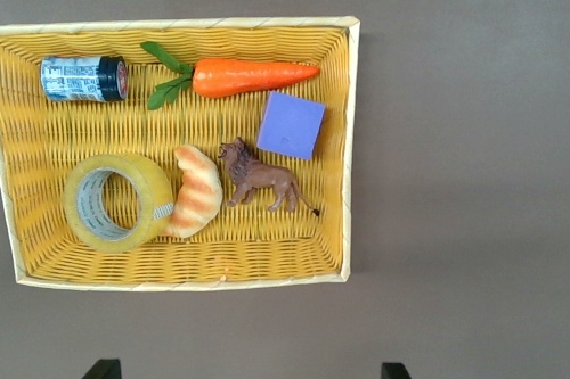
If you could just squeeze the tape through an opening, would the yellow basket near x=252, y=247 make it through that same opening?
No
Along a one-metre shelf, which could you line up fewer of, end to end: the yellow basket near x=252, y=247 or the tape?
The yellow basket
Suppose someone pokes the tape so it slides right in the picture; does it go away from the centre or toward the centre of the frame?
Toward the centre
